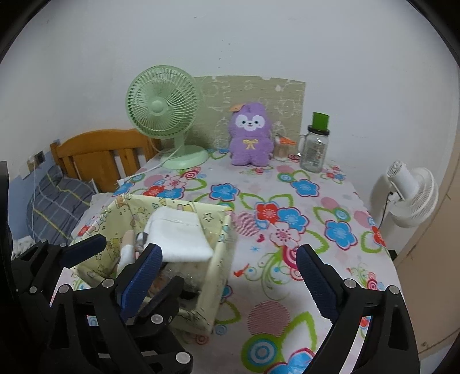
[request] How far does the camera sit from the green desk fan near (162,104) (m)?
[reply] 0.386m
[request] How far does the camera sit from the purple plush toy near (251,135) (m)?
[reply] 0.519m
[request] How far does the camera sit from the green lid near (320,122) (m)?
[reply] 0.440m
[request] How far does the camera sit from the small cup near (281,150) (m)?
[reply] 0.567m
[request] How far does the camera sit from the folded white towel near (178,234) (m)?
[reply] 0.188m
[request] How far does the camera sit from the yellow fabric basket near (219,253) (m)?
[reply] 0.181m
